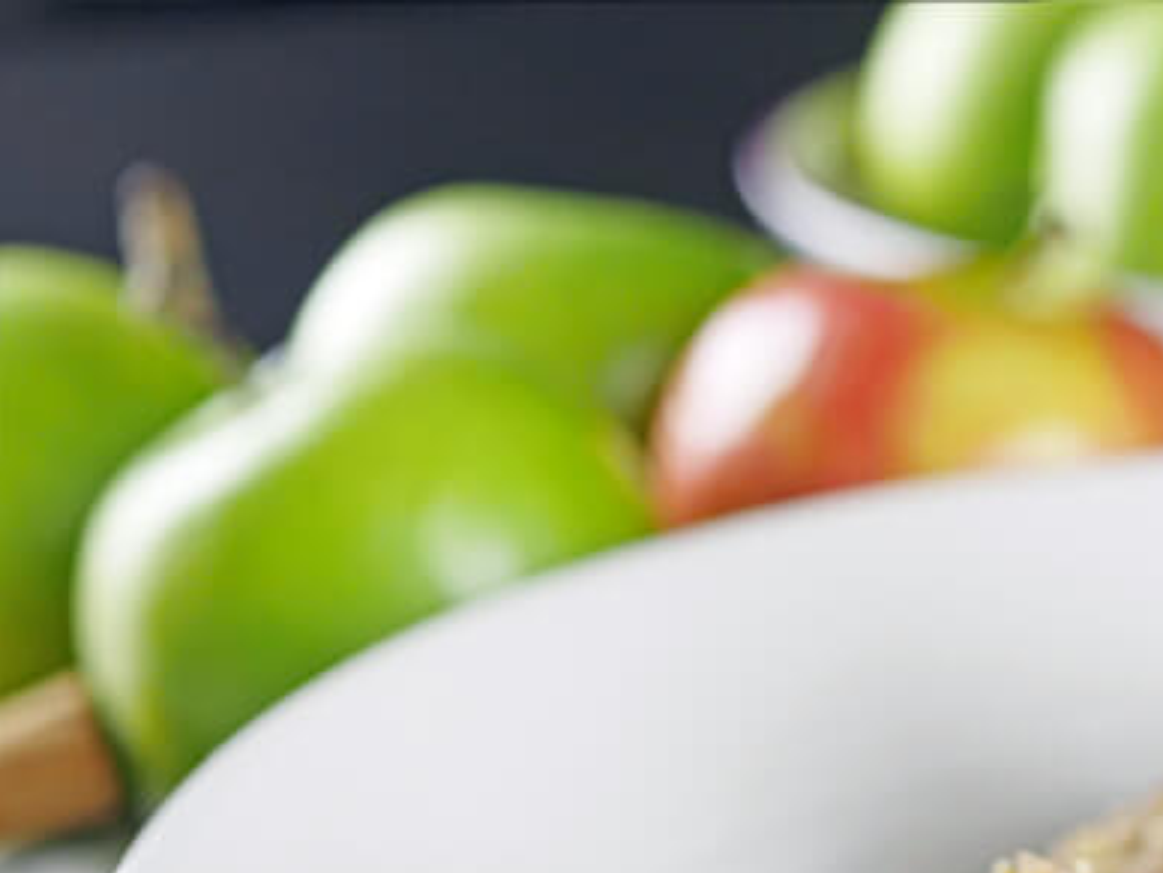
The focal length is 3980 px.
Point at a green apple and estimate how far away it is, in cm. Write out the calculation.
Pixel: (328, 535)
Edge pixels: (82, 649), (603, 415)
Size in pixels = sqrt((603 - 82)**2 + (649 - 415)**2) = 571 px
True size ~ 6.4 cm
Distance from the camera = focal length * true size / size in pixels = 3980 * 6.4 / 571 = 44.6 cm
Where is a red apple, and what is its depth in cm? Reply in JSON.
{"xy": [903, 385], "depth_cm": 48.5}
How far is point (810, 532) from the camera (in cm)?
42.1
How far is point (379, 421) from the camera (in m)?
0.454
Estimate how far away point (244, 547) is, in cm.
44.2
